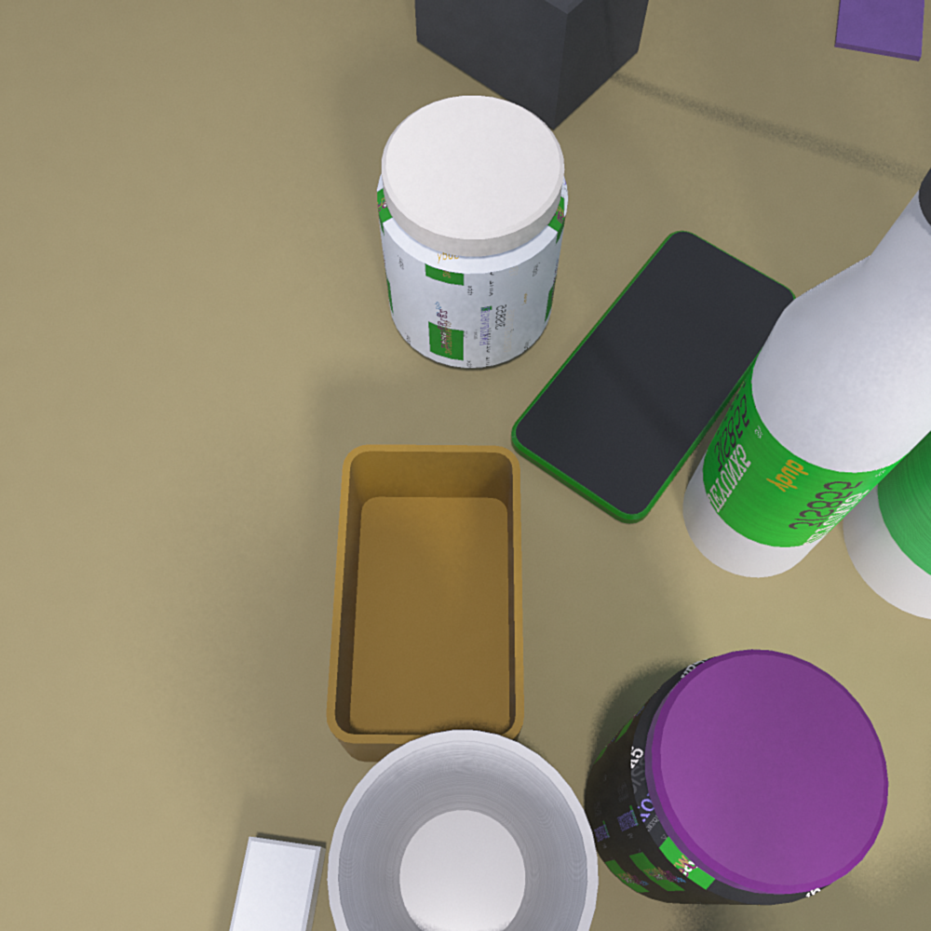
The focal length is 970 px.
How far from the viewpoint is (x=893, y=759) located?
1.298 ft

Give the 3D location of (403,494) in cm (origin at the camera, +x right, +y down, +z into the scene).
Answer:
(-2.8, 1.3, 43.7)

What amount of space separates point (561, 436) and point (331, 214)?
0.175 m

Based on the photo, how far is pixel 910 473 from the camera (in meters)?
0.371

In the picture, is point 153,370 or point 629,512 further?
point 153,370

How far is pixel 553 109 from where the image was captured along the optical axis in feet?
1.696

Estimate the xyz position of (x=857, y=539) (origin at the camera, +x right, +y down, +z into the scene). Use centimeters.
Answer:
(17.0, 3.2, 42.1)

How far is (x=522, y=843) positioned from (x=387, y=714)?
7.5cm

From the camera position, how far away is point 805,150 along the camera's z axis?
0.526 meters

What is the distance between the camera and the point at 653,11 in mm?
569

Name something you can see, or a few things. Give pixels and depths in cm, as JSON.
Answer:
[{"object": "phone", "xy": [652, 376], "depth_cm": 45.9}, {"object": "jar", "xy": [471, 228], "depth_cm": 37.8}]

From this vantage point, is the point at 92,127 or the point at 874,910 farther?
the point at 92,127

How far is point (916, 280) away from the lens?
0.255m

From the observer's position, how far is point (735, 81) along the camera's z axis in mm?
547

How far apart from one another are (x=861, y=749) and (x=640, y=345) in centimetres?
24.6

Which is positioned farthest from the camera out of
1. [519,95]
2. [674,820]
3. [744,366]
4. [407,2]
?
[407,2]

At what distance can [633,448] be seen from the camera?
44.4 centimetres

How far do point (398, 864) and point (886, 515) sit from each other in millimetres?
237
